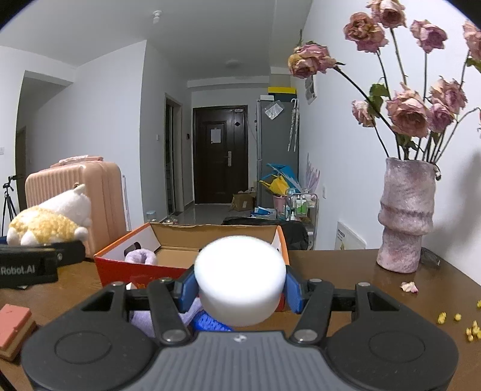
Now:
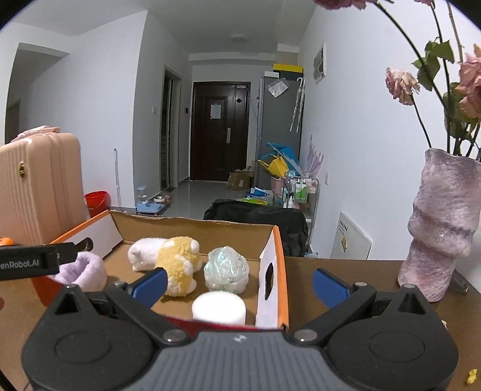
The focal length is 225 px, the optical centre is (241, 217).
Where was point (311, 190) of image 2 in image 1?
[310, 204]
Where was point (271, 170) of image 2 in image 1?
[272, 189]
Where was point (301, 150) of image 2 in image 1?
[299, 169]
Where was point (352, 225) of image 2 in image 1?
[348, 231]
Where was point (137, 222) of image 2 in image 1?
[173, 230]
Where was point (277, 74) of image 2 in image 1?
[272, 97]
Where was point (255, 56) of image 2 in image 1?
[250, 79]
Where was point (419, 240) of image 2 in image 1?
[386, 226]
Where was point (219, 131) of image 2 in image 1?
[220, 154]
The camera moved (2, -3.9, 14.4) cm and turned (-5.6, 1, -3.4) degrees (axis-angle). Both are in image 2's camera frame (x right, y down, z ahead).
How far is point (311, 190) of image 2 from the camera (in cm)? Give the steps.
Same point in image 1: (310, 204)
Lens distortion: small
Corrected for the turn = (310, 204) rotated by (5.6, -1, 3.4) degrees = (308, 186)
Parallax in y = 186 − 190 = -4 px, too small to triangulate
Depth by eye ≈ 173.4 cm
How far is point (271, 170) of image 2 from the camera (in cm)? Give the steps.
Same point in image 1: (272, 189)
Lens distortion: small
Corrected for the turn = (272, 189) rotated by (5.6, -1, 3.4) degrees = (271, 168)
Parallax in y = 168 − 170 = -2 px, too small to triangulate
Depth by eye ≈ 253.0 cm
